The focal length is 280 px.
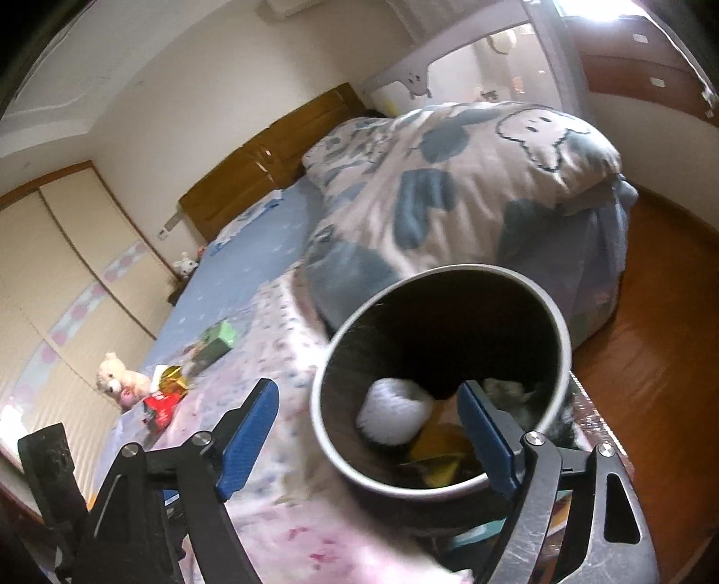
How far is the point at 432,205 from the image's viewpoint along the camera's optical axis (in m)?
0.349

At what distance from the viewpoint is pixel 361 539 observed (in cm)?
13.5

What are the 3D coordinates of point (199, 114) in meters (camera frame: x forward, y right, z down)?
(1.610, -1.429, -1.665)

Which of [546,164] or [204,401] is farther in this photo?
[204,401]

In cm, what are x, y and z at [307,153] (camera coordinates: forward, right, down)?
(185.8, -44.7, -119.0)

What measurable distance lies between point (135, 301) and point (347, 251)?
7.578ft

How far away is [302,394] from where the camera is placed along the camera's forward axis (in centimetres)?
25.7

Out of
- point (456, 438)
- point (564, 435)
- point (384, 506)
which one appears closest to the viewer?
point (564, 435)

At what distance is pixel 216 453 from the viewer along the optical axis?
0.065m

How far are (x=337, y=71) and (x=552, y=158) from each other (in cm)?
229.4

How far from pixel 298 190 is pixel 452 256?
164.4cm

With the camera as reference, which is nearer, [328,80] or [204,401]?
[204,401]

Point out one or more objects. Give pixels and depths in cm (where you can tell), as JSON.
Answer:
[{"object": "white wad", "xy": [393, 416], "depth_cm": 23.4}, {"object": "plush bear", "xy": [119, 379]}, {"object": "bin", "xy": [443, 373], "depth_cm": 29.2}]

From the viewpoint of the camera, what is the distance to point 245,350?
38.6 centimetres

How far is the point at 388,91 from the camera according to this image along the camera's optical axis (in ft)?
4.447

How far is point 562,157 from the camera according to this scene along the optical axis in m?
0.279

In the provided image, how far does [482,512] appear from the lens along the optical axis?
0.117 metres

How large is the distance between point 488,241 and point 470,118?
299 mm
